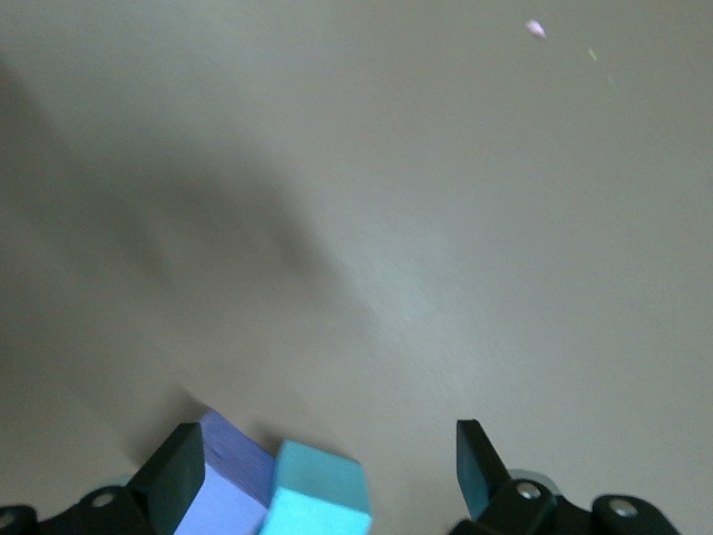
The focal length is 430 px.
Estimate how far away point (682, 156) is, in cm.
32.4
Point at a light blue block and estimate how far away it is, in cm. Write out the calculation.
Pixel: (321, 490)
Edge pixels: (273, 487), (371, 511)
Size in the image = √((371 − 273)² + (511 − 487)²) = 101 px
Real size ≈ 6.5 cm
Distance = focal length × real size / size in the image = 430 × 6.5 / 101 = 27.7 cm
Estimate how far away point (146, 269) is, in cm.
28.5
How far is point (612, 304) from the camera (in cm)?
33.1
